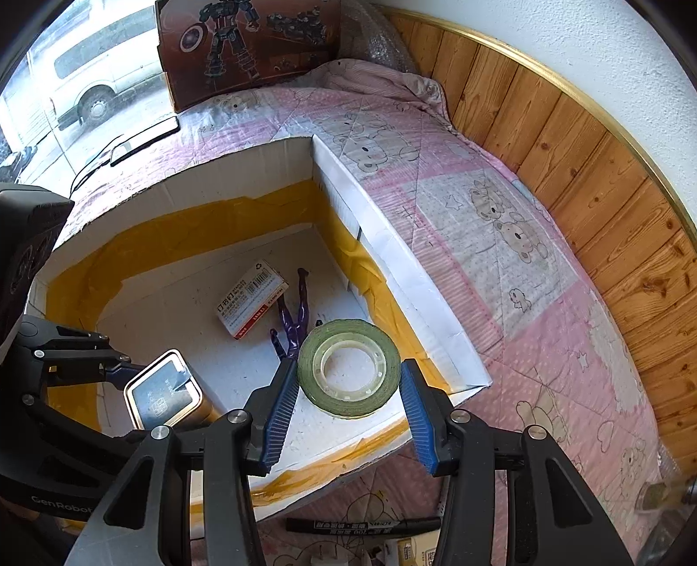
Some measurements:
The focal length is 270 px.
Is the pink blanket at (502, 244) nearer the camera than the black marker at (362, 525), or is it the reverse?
the black marker

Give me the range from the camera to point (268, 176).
approximately 0.21 m

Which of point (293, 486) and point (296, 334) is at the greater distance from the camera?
point (296, 334)

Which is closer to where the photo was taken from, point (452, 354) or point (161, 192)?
point (452, 354)

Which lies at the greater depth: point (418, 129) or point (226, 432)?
point (418, 129)

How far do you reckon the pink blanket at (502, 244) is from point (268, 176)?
approximately 0.30 m

